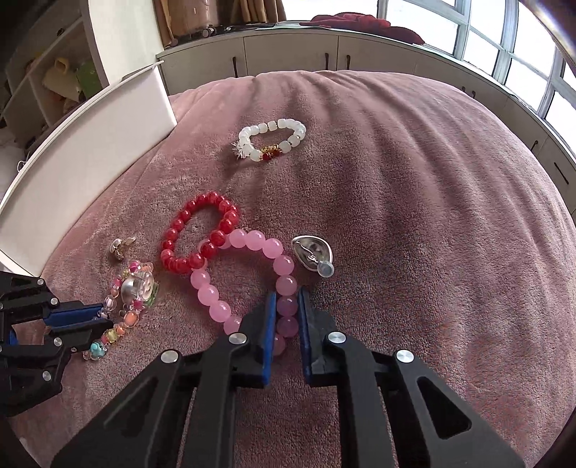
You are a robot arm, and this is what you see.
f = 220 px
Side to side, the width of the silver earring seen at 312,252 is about 1.8 centimeters.
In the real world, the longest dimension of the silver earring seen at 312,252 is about 2.6 centimeters.
